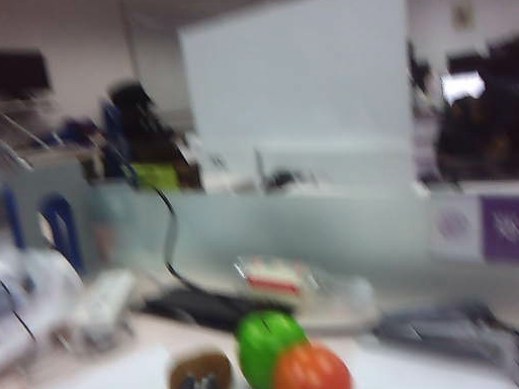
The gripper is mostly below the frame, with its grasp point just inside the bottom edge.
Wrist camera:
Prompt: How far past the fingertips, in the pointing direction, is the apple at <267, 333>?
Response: 29.0 centimeters

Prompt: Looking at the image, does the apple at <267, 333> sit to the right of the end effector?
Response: Yes

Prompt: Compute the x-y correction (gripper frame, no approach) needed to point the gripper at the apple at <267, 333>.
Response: Right by 3.0 centimeters, then down by 29.9 centimeters

